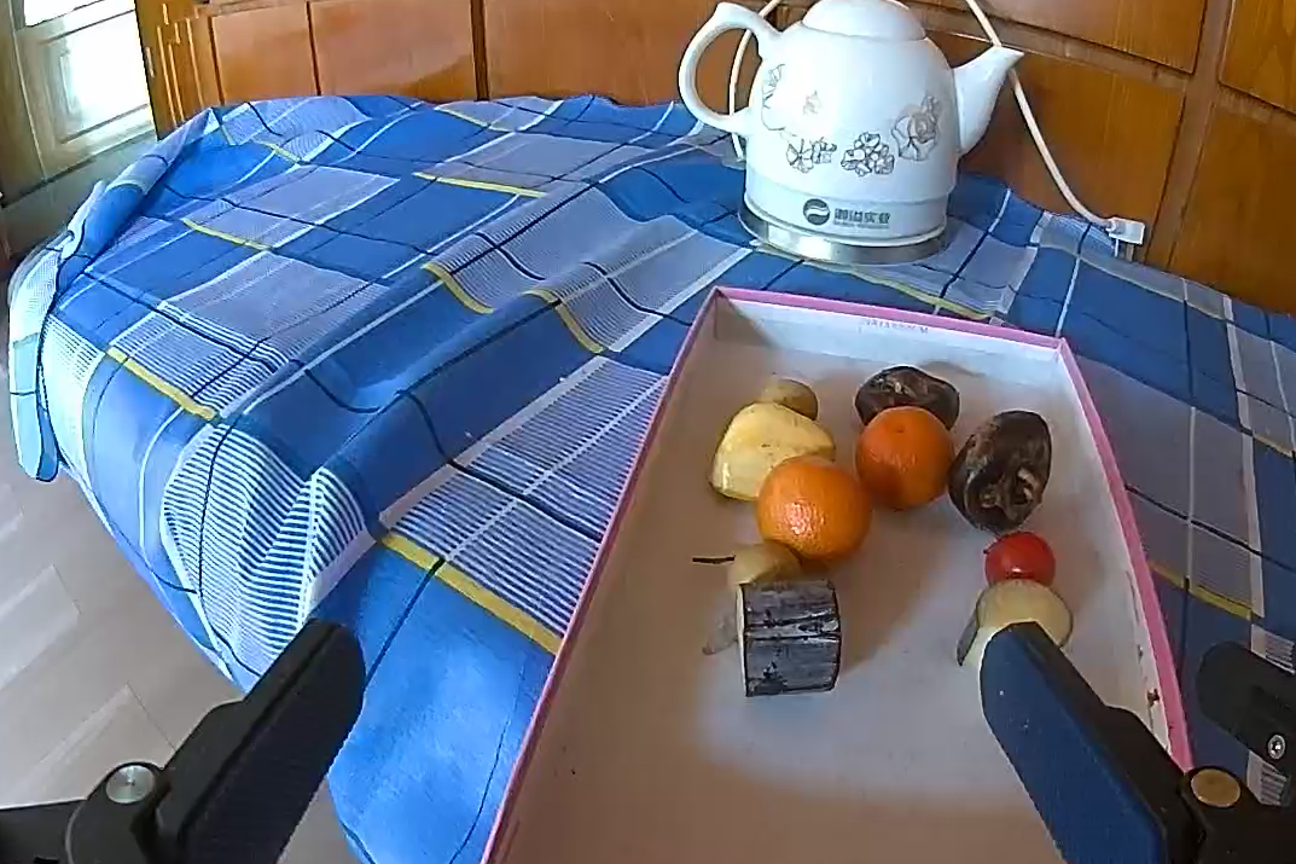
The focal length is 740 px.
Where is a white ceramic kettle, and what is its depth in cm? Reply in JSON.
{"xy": [854, 122], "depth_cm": 42.0}
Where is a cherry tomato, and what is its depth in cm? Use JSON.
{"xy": [1015, 554], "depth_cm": 23.6}
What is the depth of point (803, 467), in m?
0.250
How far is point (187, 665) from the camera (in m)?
0.754
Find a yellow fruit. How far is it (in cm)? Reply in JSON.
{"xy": [767, 433], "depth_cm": 27.9}
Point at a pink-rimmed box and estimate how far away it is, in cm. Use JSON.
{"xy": [860, 831], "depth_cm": 17.9}
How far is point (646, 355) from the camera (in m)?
0.379
